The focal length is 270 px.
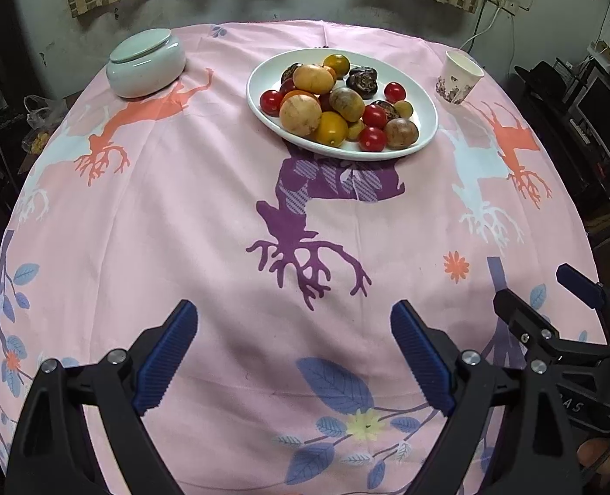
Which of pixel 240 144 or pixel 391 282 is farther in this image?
pixel 240 144

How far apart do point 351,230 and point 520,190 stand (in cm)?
28.5

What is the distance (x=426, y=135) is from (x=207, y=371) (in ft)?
1.12

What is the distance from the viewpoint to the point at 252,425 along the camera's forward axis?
0.573ft

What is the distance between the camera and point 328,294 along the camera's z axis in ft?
0.74

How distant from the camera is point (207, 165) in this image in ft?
0.88

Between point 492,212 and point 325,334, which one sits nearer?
point 325,334

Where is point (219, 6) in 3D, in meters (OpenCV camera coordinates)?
(-0.302, -0.874, 0.645)

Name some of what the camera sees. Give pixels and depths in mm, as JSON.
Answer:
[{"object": "lidded jar", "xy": [146, 63], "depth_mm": 271}, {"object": "plate", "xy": [425, 123], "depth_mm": 302}, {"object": "pink cloth", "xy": [206, 221], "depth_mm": 243}]

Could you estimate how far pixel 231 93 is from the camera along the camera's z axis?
31.8 cm

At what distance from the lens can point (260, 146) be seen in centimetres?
28.3

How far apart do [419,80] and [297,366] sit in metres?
0.48

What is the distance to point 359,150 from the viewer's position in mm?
288

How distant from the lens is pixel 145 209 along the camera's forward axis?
0.786 ft

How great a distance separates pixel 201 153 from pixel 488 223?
1.147ft

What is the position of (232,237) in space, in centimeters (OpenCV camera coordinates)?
(-6.6, -0.9, 23.9)

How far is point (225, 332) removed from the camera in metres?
0.20

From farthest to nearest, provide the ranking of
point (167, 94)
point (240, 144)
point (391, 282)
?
point (167, 94), point (240, 144), point (391, 282)
